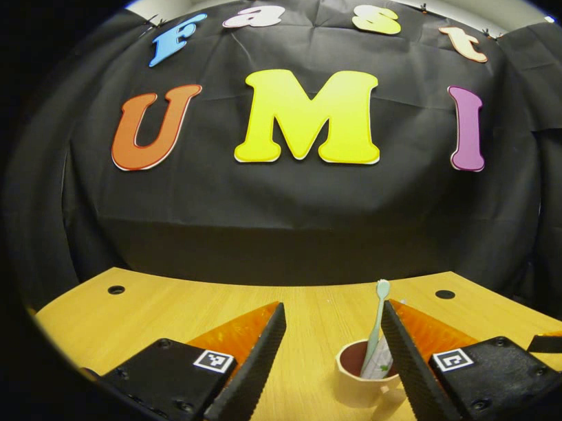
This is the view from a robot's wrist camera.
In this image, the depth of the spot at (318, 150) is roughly 508 mm.
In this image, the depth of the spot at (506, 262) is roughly 518 mm.
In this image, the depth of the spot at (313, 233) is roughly 526 mm.
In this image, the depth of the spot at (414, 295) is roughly 468 mm.
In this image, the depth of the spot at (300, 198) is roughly 512 mm.
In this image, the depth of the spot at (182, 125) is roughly 513 mm.
